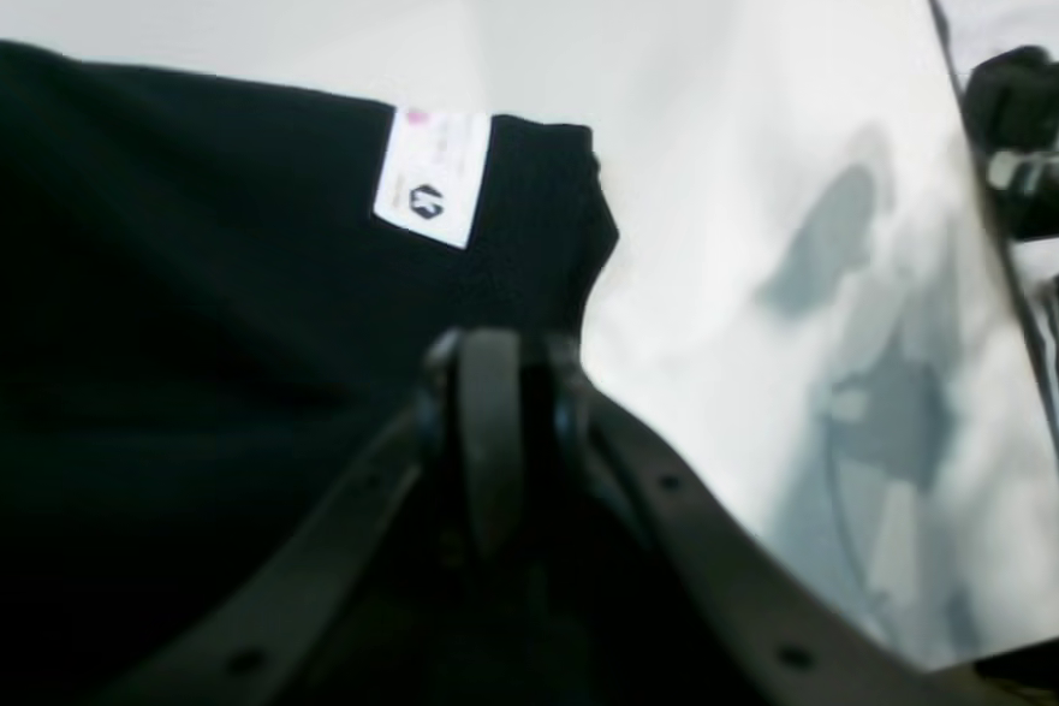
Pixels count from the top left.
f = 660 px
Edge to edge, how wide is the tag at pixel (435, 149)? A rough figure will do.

Just about 3 centimetres.

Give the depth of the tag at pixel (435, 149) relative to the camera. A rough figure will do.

About 23 centimetres from the camera.

